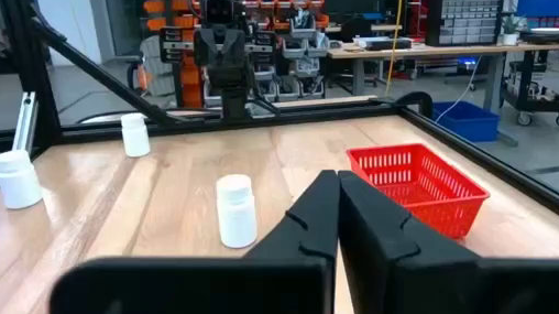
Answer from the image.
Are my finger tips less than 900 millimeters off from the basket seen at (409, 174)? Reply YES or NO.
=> YES
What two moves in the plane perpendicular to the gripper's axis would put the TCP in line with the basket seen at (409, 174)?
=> right 143 millimeters / down 185 millimeters
